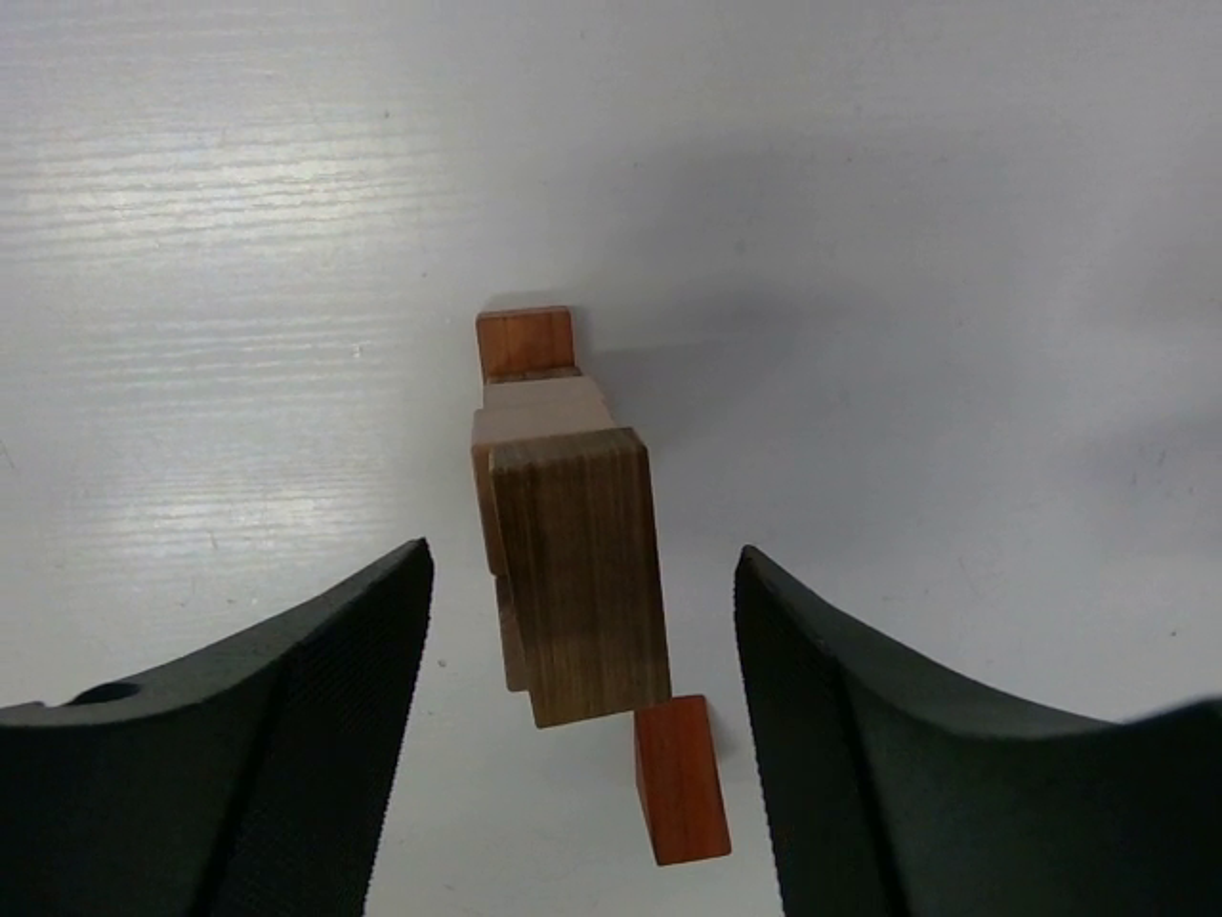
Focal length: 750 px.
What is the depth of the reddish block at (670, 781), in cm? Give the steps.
Physical span ~ 3.1 cm
Edges: (639, 787), (718, 774)
Span in the image = sqrt((718 - 639)**2 + (787 - 774)**2) = 80 px
Distance = focal length * physical span / span in the image = 750 * 3.1 / 80 = 29.1 cm
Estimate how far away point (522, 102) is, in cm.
22.6
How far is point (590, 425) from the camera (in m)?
0.160
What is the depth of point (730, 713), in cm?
31.1
